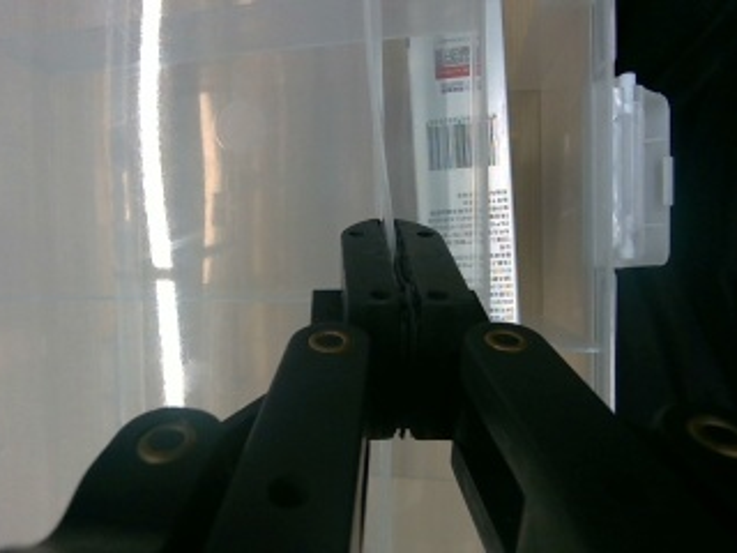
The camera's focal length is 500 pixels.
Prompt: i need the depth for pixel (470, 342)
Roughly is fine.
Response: 8 centimeters.

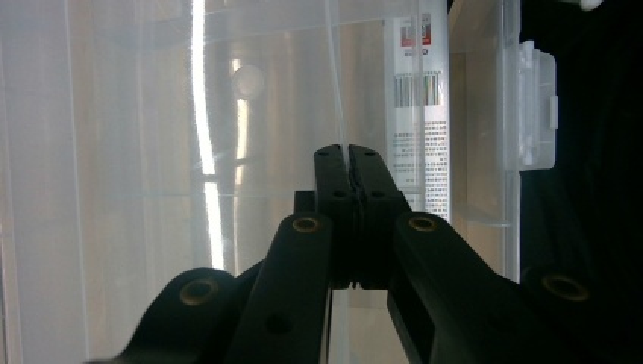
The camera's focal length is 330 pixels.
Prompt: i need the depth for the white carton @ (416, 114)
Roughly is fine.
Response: 18 centimeters.

